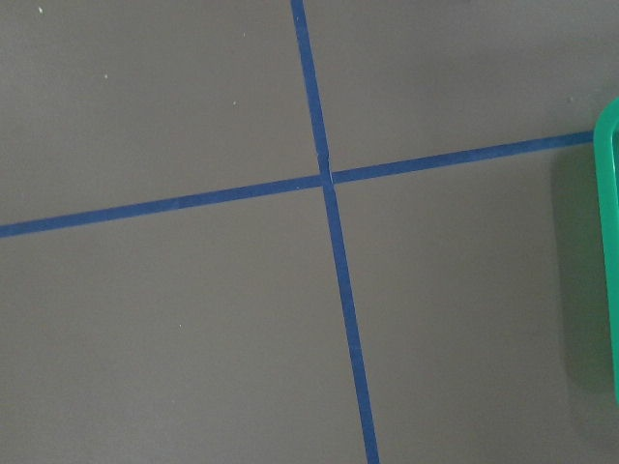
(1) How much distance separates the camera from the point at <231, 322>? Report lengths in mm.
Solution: Approx. 372 mm.
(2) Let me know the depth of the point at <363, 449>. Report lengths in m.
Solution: Approx. 0.376 m.
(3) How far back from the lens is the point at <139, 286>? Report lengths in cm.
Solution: Approx. 37.0 cm.
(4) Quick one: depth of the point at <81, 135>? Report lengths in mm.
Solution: Approx. 365 mm.
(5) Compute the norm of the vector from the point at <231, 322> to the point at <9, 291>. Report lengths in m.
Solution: Approx. 0.185 m.
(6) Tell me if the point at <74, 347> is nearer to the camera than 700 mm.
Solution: Yes.
